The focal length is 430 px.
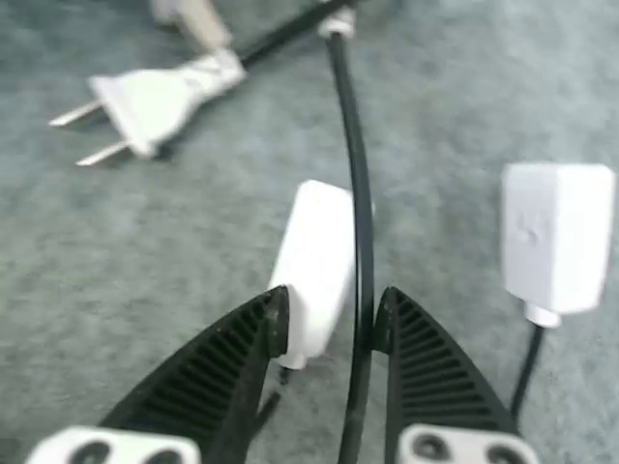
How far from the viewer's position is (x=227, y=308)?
144 mm

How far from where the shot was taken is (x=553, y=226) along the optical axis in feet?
0.46

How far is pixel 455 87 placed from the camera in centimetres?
15.4

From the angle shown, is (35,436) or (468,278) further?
(468,278)

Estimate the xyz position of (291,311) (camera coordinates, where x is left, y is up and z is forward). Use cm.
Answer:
(0.9, -2.5, 13.9)

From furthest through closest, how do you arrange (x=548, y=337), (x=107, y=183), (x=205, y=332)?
(x=548, y=337) > (x=107, y=183) > (x=205, y=332)

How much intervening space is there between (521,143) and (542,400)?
0.10 meters

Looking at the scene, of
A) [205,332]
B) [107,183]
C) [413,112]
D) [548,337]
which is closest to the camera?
[205,332]

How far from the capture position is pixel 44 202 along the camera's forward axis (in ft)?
0.42

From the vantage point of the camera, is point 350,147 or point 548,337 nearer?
point 350,147

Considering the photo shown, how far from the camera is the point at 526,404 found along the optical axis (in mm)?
177

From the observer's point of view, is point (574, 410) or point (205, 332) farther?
point (574, 410)

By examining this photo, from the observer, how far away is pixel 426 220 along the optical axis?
0.515ft

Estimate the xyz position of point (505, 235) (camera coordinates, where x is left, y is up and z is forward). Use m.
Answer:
(-0.069, -0.001, 0.161)

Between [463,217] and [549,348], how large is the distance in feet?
0.22

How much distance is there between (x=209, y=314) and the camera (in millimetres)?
143

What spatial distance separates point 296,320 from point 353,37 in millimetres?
94

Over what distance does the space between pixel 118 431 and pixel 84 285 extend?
7.1 centimetres

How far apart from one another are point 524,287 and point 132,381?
13.7 cm

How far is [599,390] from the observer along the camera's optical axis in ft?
0.61

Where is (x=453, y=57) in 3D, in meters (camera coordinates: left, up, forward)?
(-0.047, 0.061, 0.152)

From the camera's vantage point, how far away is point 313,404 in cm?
15.5

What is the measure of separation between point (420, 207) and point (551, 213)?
4.2 centimetres
